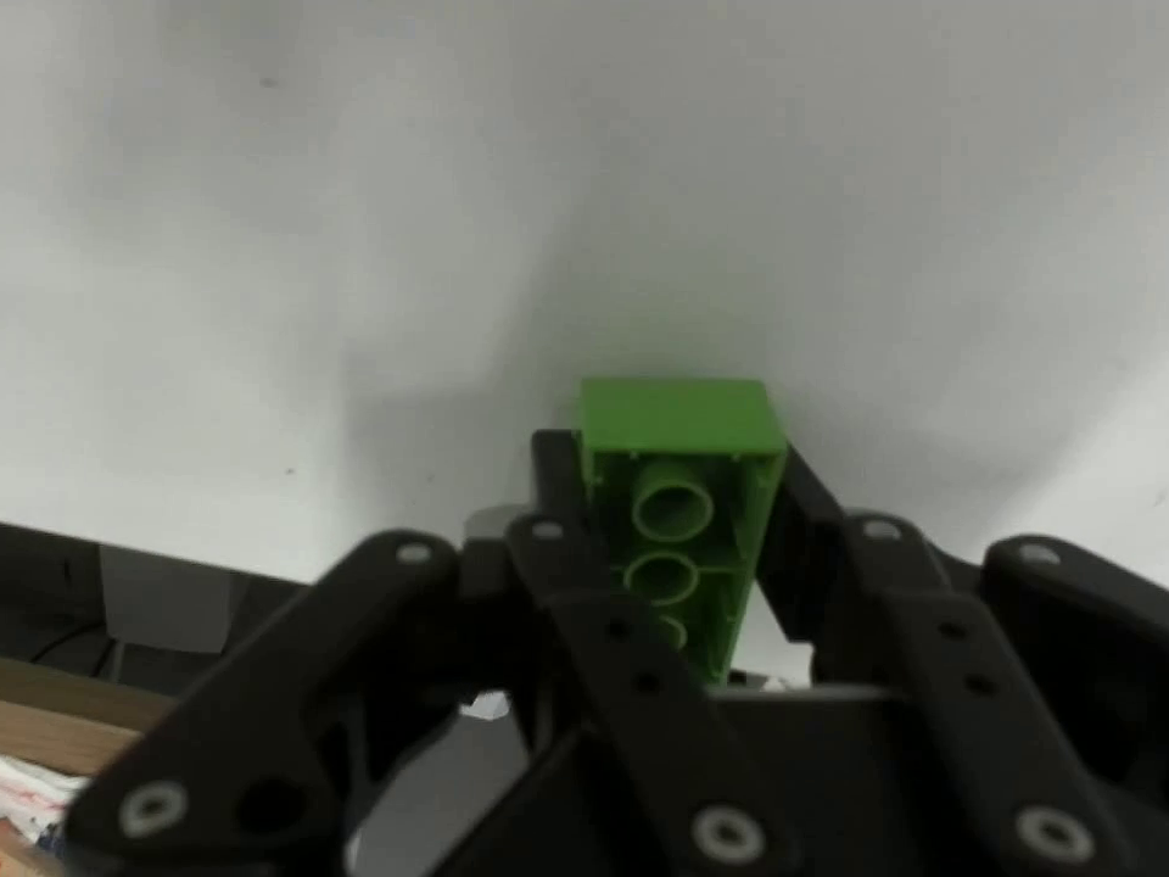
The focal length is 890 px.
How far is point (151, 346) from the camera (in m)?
0.17
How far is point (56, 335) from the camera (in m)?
0.17
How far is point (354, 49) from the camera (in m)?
0.13
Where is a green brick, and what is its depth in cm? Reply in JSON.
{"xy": [680, 436], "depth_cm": 14.4}
